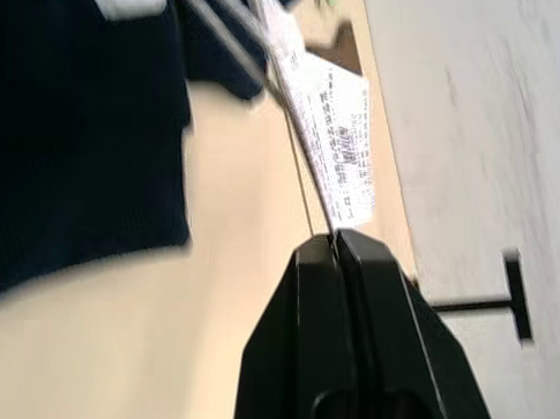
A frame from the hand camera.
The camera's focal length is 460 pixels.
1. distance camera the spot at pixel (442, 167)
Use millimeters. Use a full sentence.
The z-distance from the camera to the spot at pixel (442, 167) is 651 millimeters.
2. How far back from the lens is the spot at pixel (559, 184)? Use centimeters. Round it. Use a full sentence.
The camera sees the spot at pixel (559, 184) at a depth of 59 centimeters.
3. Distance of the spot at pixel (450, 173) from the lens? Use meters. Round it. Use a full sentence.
From the viewpoint of this photo, the spot at pixel (450, 173) is 0.65 meters away.
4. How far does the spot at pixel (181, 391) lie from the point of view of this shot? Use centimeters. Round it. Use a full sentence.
Measured from the camera, the spot at pixel (181, 391) is 19 centimeters away.
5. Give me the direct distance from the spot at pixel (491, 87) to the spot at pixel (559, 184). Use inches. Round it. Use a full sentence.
Measured in 3D, the distance from the spot at pixel (491, 87) to the spot at pixel (559, 184) is 6 inches.
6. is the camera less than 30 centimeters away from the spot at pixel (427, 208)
no
